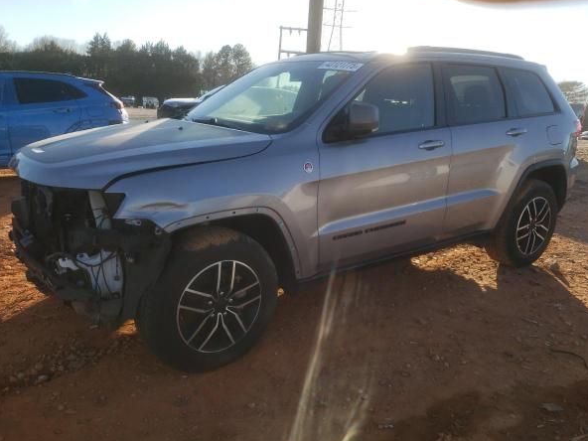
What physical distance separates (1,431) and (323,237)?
2.04 metres

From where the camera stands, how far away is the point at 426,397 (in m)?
2.95

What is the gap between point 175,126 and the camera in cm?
359

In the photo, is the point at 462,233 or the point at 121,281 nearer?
the point at 121,281

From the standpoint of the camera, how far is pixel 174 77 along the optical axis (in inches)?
2649

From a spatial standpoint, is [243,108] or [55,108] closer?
[243,108]

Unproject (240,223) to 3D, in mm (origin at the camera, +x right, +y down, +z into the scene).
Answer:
(-325, 22, 3171)

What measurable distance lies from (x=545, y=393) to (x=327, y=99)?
225cm

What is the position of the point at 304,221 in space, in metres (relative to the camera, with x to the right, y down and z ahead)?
(0.07, 0.01, 3.22)

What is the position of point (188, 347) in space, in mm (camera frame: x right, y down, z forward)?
(-604, 724, 2955)

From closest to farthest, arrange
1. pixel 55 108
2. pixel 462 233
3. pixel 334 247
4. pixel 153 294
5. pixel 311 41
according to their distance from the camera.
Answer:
pixel 153 294, pixel 334 247, pixel 462 233, pixel 55 108, pixel 311 41

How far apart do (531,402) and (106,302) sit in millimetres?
2447

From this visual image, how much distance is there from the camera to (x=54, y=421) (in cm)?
265

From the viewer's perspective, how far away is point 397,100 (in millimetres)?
3763

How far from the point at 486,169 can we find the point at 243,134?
82.9 inches

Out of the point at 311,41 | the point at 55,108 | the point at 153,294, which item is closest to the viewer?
the point at 153,294

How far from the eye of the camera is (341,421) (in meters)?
2.71

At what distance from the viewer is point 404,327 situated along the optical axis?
375 centimetres

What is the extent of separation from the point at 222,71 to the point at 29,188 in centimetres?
7205

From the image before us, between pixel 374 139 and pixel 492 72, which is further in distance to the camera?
pixel 492 72

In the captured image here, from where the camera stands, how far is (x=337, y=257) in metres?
3.50

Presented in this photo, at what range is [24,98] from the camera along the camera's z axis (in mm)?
8051

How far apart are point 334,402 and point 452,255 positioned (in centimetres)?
287
